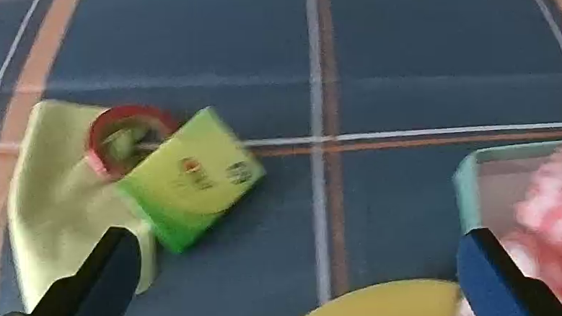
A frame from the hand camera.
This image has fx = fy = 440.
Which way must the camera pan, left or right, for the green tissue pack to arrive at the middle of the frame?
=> left
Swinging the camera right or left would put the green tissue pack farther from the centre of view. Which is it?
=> right
